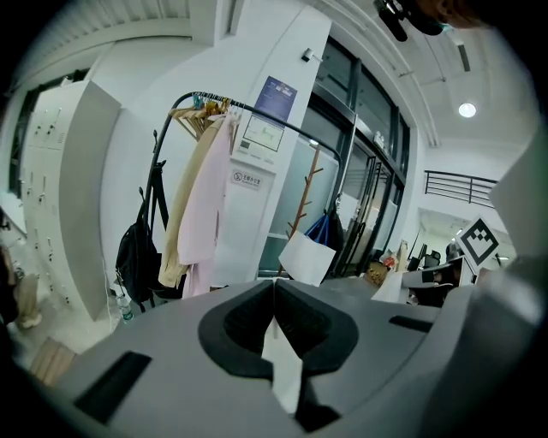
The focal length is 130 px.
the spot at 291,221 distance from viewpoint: 207cm.
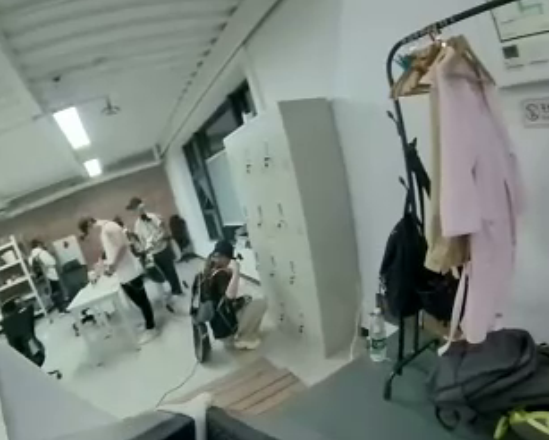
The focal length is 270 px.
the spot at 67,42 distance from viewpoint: 227cm.
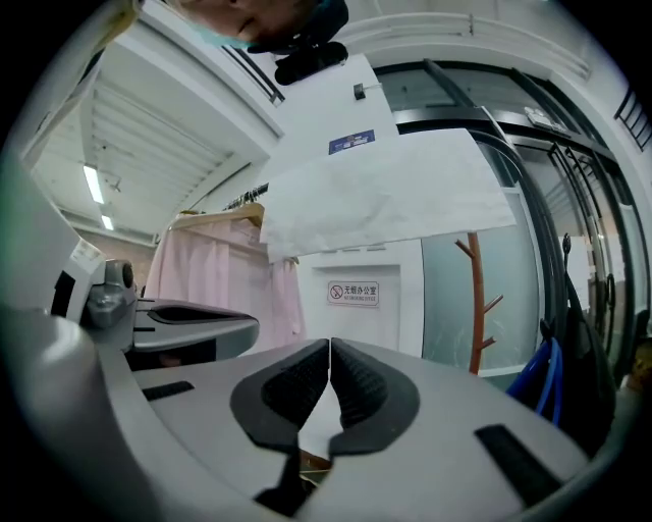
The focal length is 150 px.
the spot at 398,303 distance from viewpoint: 62cm.
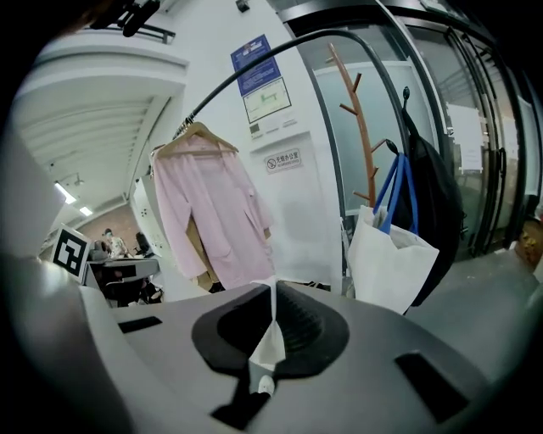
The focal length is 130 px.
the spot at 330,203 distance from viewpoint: 85cm.
